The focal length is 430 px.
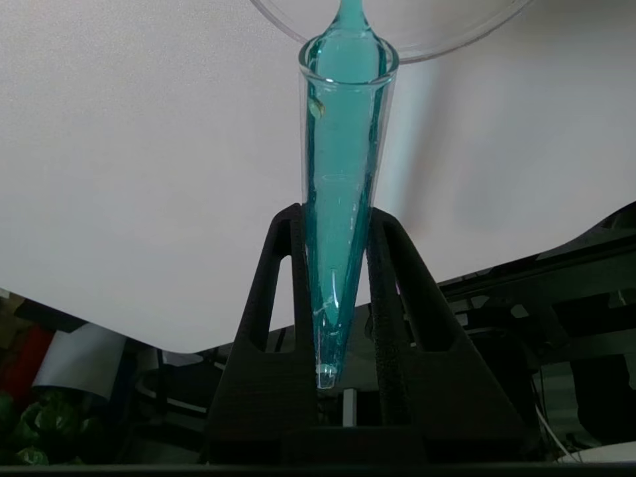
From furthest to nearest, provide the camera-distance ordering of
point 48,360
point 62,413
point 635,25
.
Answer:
point 48,360, point 62,413, point 635,25

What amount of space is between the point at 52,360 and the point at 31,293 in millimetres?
2014

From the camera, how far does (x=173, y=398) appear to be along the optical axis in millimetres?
1886

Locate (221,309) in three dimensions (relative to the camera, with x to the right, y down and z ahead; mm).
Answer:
(-83, 61, 367)

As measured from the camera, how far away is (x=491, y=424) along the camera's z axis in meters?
0.069

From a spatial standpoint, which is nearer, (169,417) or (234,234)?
(234,234)

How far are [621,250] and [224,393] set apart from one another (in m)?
0.271

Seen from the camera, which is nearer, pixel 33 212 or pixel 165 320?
pixel 33 212

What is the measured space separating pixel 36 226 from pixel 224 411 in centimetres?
27.6

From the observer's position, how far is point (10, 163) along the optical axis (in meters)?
0.231

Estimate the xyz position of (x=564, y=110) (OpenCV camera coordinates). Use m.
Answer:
(0.103, -0.053, 0.181)

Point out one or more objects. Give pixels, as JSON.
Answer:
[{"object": "tube", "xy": [340, 166]}, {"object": "beaker", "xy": [423, 34]}]

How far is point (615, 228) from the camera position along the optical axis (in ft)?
0.822

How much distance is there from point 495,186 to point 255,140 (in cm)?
12.3

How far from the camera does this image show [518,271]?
0.290 m

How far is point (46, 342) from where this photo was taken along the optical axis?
7.112ft

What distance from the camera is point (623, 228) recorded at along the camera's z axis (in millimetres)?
252

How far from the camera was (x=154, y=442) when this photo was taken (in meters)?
1.785
